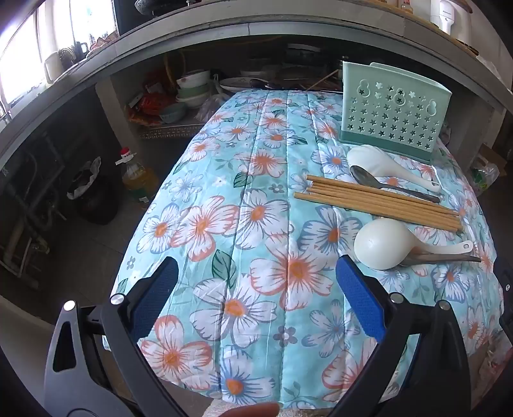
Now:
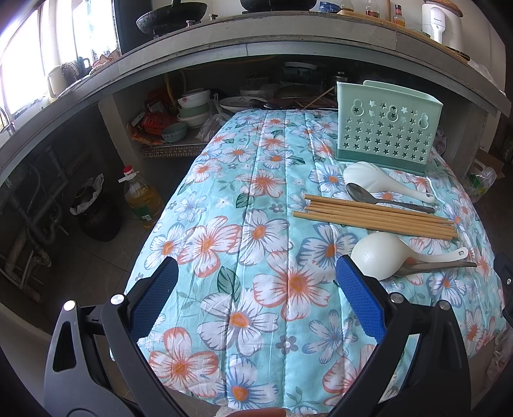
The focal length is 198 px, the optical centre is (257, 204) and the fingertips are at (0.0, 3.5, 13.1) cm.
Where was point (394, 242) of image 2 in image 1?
[400, 229]
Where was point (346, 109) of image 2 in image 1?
[351, 89]
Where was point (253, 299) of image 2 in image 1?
[250, 285]
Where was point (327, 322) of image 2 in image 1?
[328, 312]
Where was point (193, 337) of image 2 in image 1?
[185, 326]
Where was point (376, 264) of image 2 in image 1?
[381, 251]
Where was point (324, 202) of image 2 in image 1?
[327, 184]
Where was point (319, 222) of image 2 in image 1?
[322, 204]
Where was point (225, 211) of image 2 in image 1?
[222, 190]
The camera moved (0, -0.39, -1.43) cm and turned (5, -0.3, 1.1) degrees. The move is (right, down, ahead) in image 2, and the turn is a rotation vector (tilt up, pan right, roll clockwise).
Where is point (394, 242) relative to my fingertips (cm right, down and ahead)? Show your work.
Same point in image 1: (400, 229)
Lens distortion: too large to triangulate
Depth ≈ 16.7 cm
Right of the camera ≈ 14.3 cm
Down from the camera ≈ 3.9 cm
From the fingertips = (right, down, depth) - fingertips = (14.3, 3.9, 16.7) - (0.0, 3.5, 13.1) = (14.3, 0.4, 3.6) cm
Between the fingers? no
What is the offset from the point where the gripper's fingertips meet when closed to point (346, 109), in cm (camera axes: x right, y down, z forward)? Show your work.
Same point in image 1: (351, 89)
Lens distortion: too large to triangulate
Depth ≈ 26.3 cm
Right of the camera ≈ 14.0 cm
Down from the camera ≈ -15.0 cm
From the fingertips = (right, down, depth) - fingertips = (14.0, -15.0, 26.3) - (0.0, 3.5, 13.1) = (14.0, -18.5, 13.2) cm
Between the fingers? no
